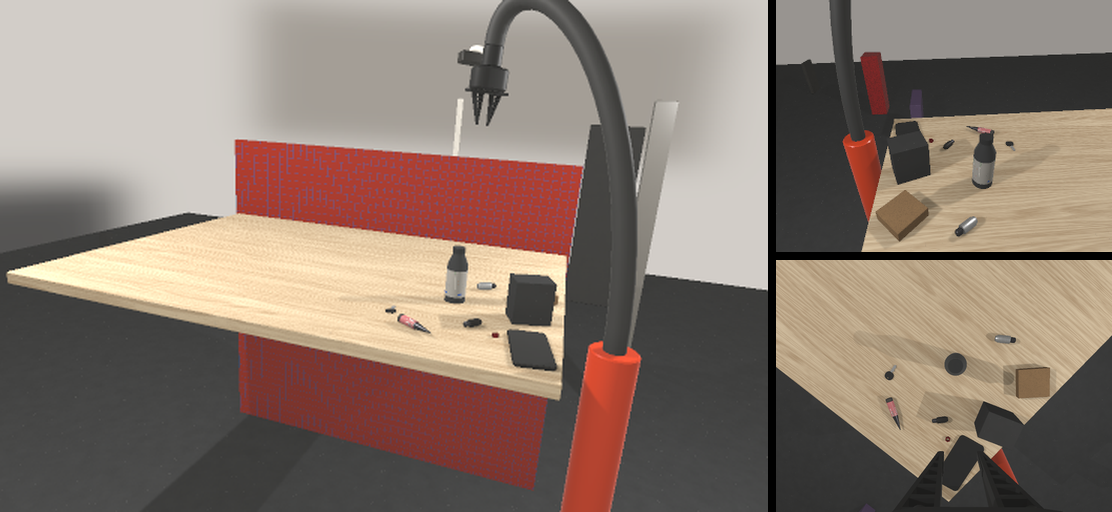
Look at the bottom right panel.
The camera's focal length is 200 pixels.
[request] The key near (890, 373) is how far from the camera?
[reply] Approximately 0.545 meters.
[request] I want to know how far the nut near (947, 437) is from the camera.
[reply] I'd estimate 0.563 meters.
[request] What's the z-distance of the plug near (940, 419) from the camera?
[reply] The camera is 0.545 meters from the plug near (940, 419).
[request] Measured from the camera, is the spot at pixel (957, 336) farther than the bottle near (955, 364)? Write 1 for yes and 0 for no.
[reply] 1
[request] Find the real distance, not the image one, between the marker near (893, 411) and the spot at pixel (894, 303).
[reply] That's roughly 0.279 meters.
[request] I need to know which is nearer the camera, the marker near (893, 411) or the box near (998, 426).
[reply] Should be the box.
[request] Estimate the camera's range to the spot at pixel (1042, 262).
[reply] 0.480 meters from the camera.
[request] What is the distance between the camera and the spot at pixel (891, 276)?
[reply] I'd say 0.506 meters.
